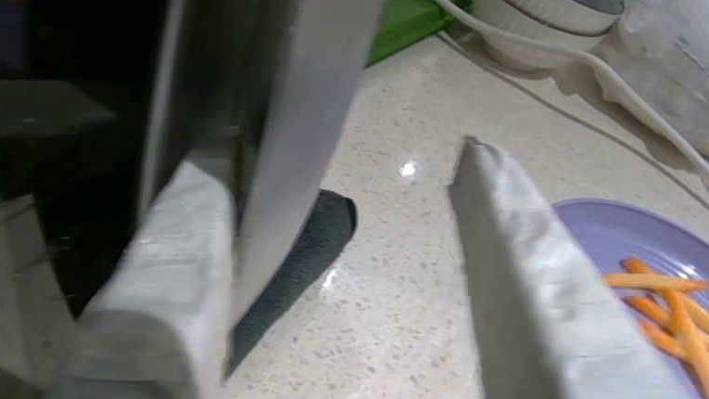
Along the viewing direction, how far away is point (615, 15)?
46.5 centimetres

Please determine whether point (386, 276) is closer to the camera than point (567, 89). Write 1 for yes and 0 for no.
1

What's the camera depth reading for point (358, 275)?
30.7 centimetres

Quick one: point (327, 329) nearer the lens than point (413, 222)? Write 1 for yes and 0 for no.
1

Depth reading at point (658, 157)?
49.5 centimetres

